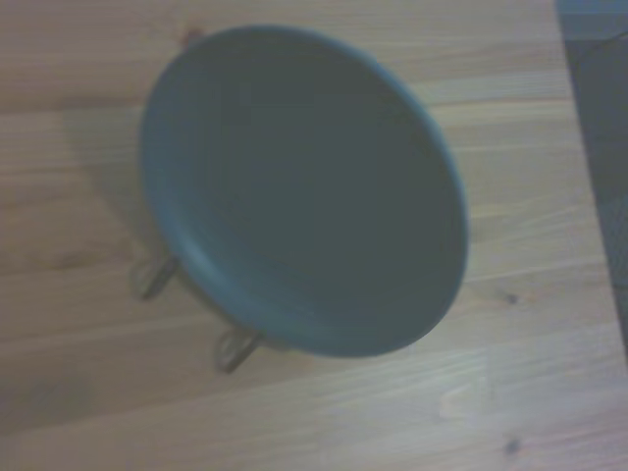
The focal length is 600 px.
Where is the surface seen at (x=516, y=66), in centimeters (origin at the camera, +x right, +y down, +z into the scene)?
(16.5, -14.0, 49.3)

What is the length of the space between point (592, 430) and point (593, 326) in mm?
76

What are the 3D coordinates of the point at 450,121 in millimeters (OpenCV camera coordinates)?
(108, -91, 470)

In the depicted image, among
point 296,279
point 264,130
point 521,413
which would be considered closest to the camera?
point 264,130

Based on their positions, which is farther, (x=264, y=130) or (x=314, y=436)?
(x=314, y=436)

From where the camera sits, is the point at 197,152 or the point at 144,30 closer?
the point at 197,152

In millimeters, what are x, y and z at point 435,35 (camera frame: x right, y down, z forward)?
(97, -161, 482)

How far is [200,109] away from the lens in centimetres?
32.2

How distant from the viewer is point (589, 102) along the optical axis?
4.002ft

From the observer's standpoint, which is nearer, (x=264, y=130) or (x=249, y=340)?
(x=264, y=130)

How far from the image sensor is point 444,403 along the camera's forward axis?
0.424 m

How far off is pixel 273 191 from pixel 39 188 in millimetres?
160

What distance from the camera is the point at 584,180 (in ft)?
1.599

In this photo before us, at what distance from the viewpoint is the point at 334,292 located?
36.5 centimetres

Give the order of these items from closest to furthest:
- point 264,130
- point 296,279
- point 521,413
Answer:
point 264,130
point 296,279
point 521,413

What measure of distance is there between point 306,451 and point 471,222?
0.674 ft

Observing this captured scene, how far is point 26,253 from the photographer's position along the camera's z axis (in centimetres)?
38.3

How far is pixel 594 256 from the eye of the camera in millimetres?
475

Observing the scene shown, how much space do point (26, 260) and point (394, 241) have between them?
232 millimetres

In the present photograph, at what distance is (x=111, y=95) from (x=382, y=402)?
0.280 meters

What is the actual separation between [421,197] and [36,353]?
25.3cm

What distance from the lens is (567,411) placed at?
0.444m

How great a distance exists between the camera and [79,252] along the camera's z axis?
1.280 feet
